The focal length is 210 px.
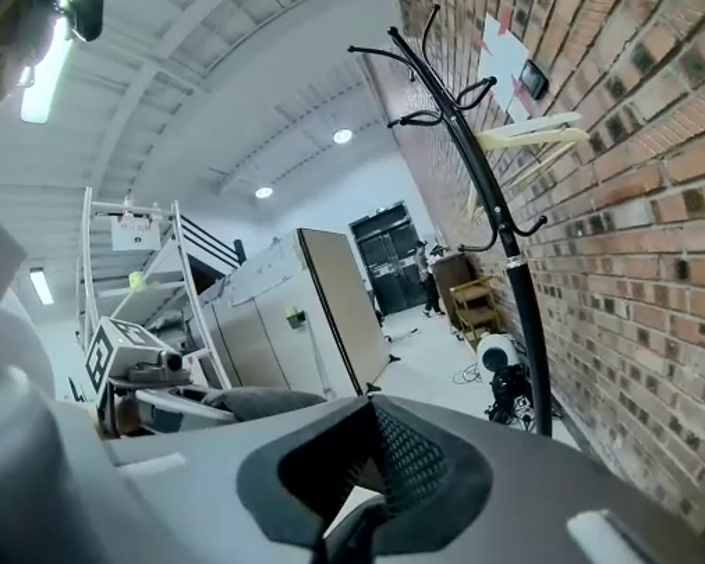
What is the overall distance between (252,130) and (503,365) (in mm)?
6454

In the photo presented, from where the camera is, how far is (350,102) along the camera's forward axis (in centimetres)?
453.3

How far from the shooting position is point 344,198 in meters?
5.86

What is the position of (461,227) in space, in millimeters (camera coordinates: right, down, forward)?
(1189, -616, 2108)

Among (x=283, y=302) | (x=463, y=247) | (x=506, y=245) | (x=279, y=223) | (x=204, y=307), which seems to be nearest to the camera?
(x=506, y=245)

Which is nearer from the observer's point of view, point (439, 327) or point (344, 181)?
point (439, 327)

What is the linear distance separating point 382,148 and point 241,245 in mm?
4567

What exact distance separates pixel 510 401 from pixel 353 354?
1.49m

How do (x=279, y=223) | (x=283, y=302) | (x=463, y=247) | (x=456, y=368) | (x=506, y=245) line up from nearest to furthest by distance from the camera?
(x=506, y=245) → (x=463, y=247) → (x=456, y=368) → (x=283, y=302) → (x=279, y=223)

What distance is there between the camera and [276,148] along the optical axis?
5222 mm

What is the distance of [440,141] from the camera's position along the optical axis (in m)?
1.53

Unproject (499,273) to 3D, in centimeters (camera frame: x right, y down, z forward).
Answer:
(111.7, -7.8, 138.8)

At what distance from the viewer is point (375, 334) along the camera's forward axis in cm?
261.4

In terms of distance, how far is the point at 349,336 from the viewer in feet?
7.04

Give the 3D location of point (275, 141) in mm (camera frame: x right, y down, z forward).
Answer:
(-2103, -3727, 4992)

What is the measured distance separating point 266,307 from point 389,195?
4.51m

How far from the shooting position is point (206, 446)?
0.05 metres

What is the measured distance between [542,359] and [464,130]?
0.58 meters

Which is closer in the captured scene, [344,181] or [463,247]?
[463,247]

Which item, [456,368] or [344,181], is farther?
[344,181]

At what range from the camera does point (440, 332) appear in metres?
2.98

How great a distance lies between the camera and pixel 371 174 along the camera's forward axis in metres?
5.58

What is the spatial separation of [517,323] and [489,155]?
1.15 metres
